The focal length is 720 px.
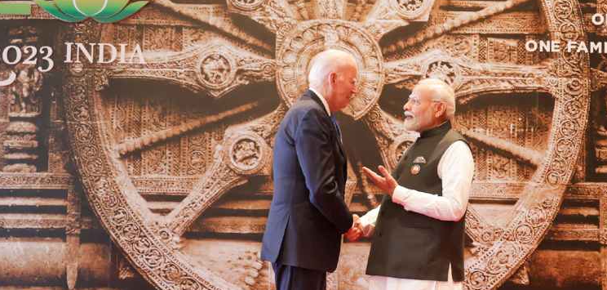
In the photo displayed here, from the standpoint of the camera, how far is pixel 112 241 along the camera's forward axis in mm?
4068

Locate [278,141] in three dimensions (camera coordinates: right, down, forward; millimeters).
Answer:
(-102, -13, 2994)

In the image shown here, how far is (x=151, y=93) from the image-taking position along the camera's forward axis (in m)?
4.17

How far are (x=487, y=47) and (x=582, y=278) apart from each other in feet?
4.72

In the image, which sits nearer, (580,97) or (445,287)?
(445,287)

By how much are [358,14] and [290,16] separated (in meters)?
0.39

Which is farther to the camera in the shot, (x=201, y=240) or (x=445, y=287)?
(x=201, y=240)

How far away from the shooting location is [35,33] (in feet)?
13.7

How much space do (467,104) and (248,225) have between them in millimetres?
1437

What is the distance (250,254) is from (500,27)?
1.95 metres

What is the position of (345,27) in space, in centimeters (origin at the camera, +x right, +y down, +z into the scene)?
(24, -66, 405)

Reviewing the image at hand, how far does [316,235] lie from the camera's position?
114 inches

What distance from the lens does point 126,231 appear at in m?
4.01

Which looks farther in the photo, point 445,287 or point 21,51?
point 21,51

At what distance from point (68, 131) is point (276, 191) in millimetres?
1636

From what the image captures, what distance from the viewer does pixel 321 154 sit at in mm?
2825

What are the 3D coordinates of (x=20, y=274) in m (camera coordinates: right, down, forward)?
(-1.58, 0.72, 4.13)

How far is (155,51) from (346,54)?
4.93 feet

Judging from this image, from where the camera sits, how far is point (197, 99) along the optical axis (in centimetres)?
416

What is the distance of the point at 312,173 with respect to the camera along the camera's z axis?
2819 millimetres

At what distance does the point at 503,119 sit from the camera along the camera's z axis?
411 centimetres
